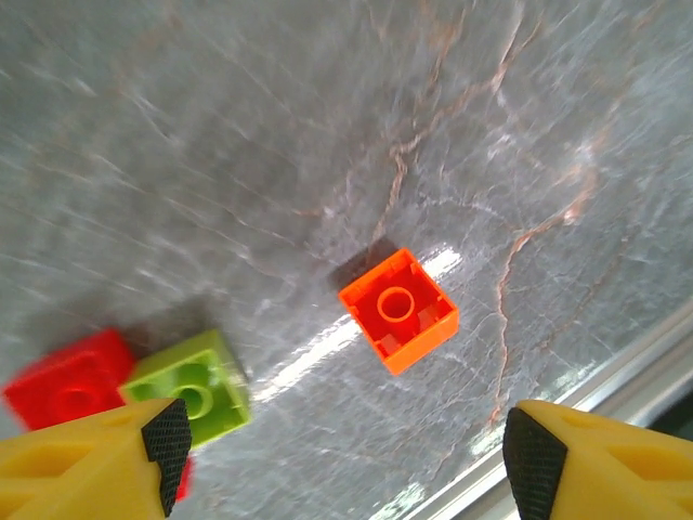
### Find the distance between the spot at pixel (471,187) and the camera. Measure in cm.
17

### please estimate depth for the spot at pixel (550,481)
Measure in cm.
8

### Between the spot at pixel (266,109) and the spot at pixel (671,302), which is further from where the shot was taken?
spot at pixel (671,302)

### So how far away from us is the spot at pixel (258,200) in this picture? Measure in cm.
16

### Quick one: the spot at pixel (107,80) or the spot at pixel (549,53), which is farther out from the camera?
spot at pixel (549,53)

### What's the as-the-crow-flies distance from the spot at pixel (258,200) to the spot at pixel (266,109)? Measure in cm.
3

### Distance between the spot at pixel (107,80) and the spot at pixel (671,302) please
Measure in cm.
26

